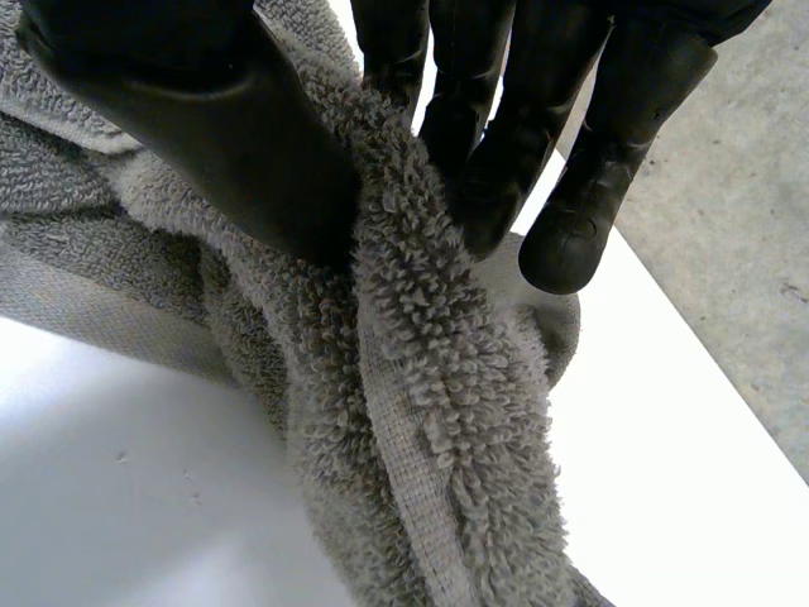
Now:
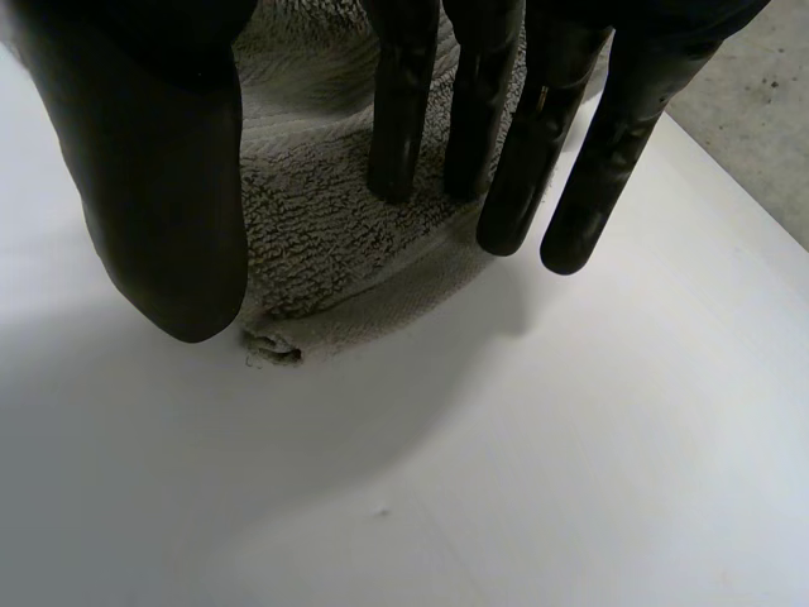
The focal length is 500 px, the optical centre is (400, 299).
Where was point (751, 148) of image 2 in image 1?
[633, 209]
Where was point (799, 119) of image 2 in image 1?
[667, 192]
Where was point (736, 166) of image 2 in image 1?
[622, 222]
